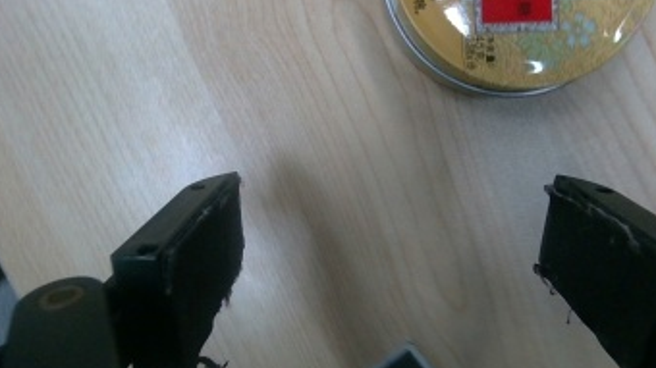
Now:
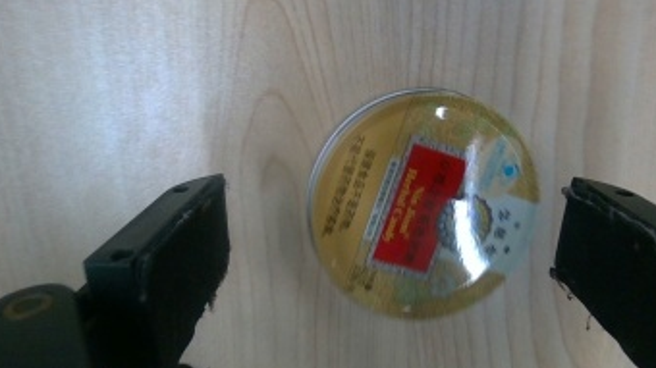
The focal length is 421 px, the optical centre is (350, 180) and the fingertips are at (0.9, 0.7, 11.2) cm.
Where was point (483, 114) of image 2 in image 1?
out of view
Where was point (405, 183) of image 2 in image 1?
out of view
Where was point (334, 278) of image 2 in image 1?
[447, 62]
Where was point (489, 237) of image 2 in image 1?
out of view
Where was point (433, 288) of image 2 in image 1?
[567, 36]
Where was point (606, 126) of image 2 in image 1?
out of view
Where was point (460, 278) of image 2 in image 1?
[596, 14]
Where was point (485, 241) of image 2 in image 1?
out of view
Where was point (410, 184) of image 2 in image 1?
out of view
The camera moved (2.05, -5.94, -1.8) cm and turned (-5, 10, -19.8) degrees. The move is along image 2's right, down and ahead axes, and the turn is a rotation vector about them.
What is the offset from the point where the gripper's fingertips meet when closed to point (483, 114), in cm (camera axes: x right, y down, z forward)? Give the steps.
In image 1: out of view, so can't triangulate
Depth by eye ≈ 11.8 cm
Right of the camera = (x - centre x) · depth / focal length = (483 - 350) · 11.8 / 421 = 3.7 cm
Down from the camera = (y - centre y) · depth / focal length = (114 - 180) · 11.8 / 421 = -1.8 cm
Offset = (right, down, depth) - fingertips = (3.7, -1.8, 11.8) - (0.9, 0.7, 11.2) = (2.8, -2.5, 0.6) cm
Between the fingers? no
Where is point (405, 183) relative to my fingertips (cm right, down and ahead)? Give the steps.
In image 1: out of view, so can't triangulate
Depth by eye ≈ 11.7 cm
Right of the camera = (x - centre x) · depth / focal length = (405 - 350) · 11.7 / 421 = 1.5 cm
Down from the camera = (y - centre y) · depth / focal length = (183 - 180) · 11.7 / 421 = 0.1 cm
Offset = (right, down, depth) - fingertips = (1.5, 0.1, 11.7) - (0.9, 0.7, 11.2) = (0.6, -0.6, 0.5) cm
Between the fingers? maybe
